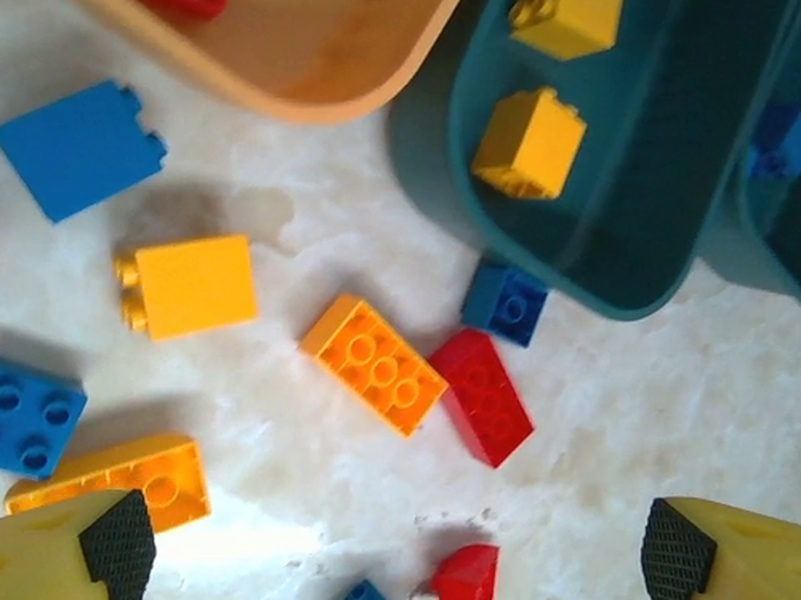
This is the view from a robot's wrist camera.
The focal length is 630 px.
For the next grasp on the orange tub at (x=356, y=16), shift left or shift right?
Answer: left
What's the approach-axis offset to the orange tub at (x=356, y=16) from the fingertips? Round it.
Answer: 22cm
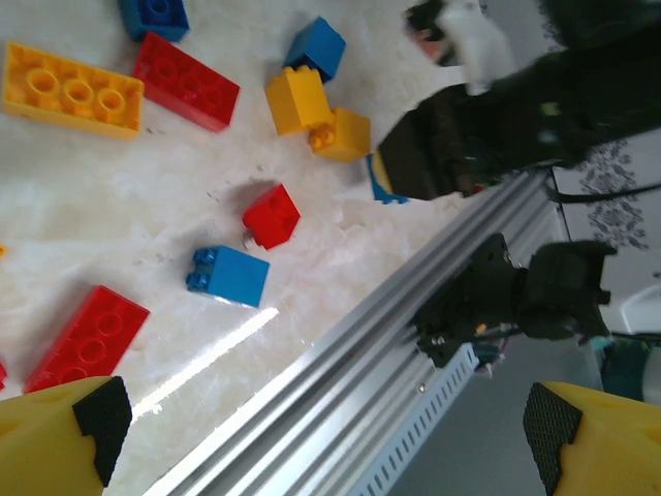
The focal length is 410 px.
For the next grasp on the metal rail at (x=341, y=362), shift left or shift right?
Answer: right
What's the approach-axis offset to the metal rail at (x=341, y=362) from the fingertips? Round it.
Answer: 21cm
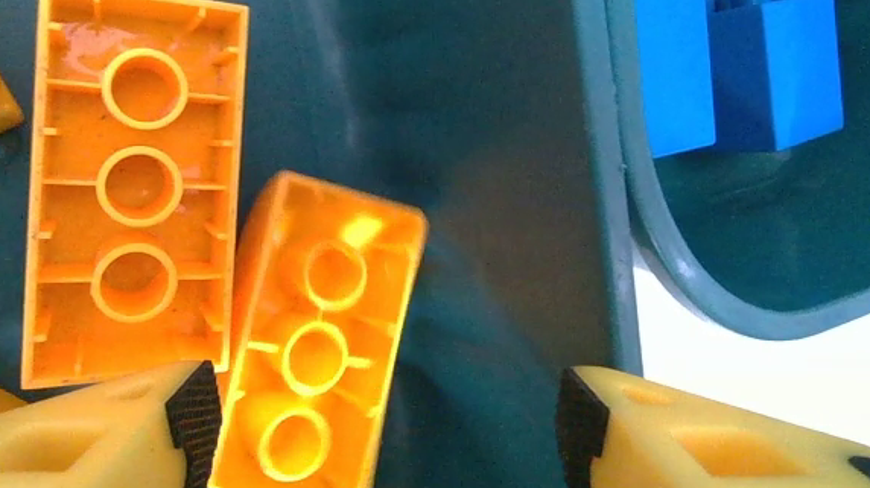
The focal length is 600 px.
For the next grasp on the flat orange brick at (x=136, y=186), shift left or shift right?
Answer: left
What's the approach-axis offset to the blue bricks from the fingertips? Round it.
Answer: 8cm
